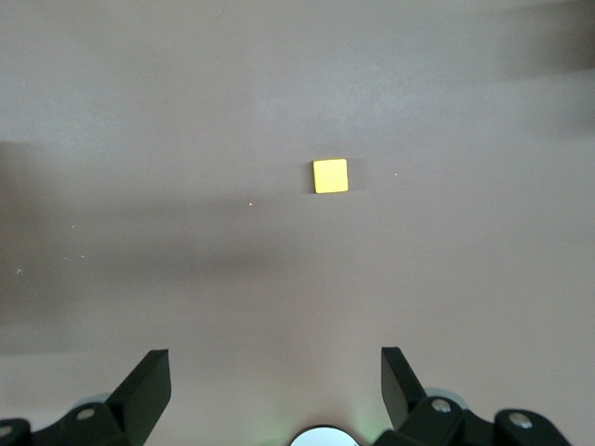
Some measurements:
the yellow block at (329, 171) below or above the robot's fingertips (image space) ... above
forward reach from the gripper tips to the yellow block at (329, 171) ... 15.9 in
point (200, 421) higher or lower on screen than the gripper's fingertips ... lower
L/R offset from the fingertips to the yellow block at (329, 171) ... right by 2.4 in
